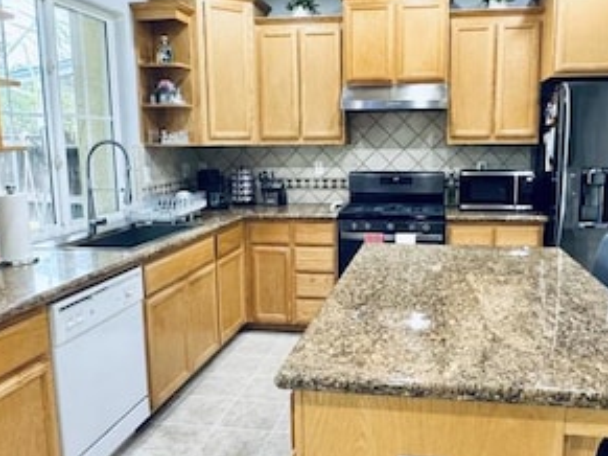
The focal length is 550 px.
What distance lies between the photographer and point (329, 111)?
13.3 ft

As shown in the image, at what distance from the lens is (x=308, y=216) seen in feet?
12.7

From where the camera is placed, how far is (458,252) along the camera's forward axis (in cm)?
239

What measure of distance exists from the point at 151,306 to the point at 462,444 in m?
1.91

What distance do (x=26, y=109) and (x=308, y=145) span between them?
1.99m

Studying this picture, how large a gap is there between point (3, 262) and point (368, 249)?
1545 millimetres

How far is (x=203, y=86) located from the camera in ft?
12.8

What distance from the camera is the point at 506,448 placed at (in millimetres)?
1123

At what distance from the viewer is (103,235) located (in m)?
3.19

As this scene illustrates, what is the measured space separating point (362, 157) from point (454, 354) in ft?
10.5

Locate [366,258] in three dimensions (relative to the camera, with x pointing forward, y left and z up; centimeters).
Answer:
(231, -28, -13)

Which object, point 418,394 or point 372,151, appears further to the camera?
point 372,151

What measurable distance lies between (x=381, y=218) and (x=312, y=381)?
2.69m

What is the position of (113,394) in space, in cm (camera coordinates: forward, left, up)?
(246, 79, -71)

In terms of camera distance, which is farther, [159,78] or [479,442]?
[159,78]

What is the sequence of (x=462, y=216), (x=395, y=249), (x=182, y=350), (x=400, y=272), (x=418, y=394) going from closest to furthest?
(x=418, y=394) → (x=400, y=272) → (x=395, y=249) → (x=182, y=350) → (x=462, y=216)

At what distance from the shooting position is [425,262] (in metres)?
2.21

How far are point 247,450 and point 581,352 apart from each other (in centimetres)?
175

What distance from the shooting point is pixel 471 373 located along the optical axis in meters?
1.12

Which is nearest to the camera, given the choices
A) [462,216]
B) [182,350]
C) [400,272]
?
[400,272]

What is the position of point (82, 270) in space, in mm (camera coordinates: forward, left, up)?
(2288, 862, -169)

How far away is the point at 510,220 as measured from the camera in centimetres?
353

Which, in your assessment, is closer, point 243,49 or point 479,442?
point 479,442
